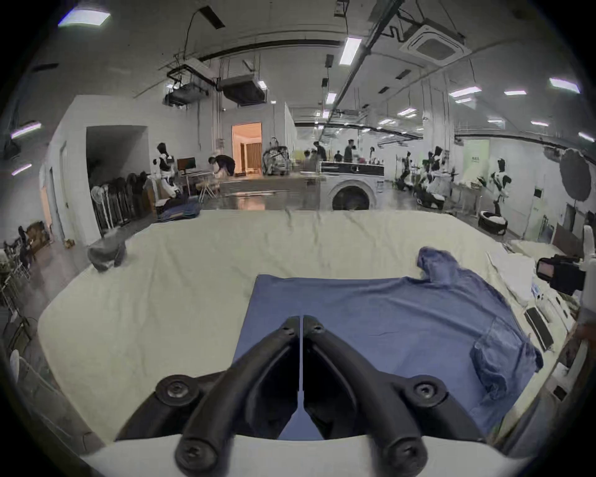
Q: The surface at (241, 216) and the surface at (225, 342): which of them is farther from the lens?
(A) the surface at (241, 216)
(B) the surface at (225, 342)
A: A
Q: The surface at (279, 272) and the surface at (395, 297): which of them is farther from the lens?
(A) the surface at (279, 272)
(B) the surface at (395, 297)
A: A
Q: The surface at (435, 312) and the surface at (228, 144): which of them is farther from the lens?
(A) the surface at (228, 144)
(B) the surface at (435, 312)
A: A
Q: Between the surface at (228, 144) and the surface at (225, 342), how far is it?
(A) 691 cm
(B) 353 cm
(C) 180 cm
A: A
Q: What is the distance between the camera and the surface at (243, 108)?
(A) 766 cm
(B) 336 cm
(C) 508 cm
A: C
